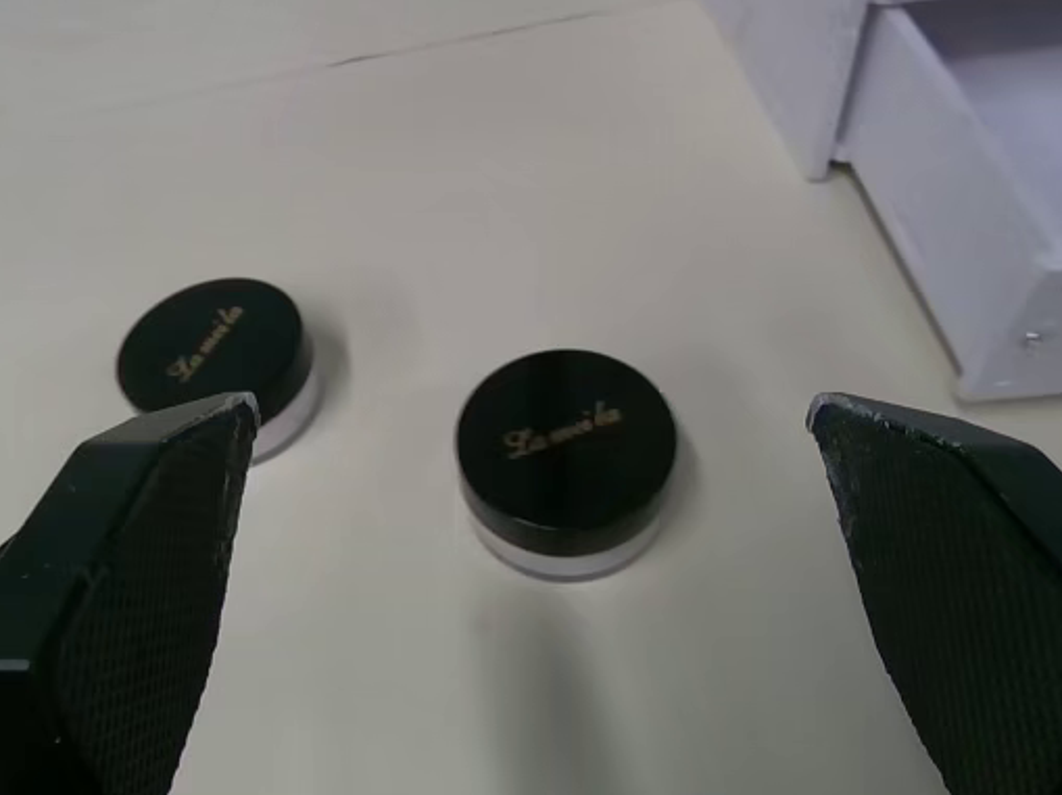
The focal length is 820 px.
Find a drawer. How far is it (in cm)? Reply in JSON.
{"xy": [985, 134], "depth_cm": 20.4}
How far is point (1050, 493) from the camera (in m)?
0.069
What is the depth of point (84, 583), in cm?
5.9
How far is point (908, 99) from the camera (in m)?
0.235
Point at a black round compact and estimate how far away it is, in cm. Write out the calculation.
Position in the image: (568, 437)
Opposite edges: (567, 351), (567, 579)
Apparent size = 579 - 351 = 228 px
Actual size ~ 5.7 cm
Distance = focal length * actual size / apparent size = 820 * 5.7 / 228 = 20.5 cm
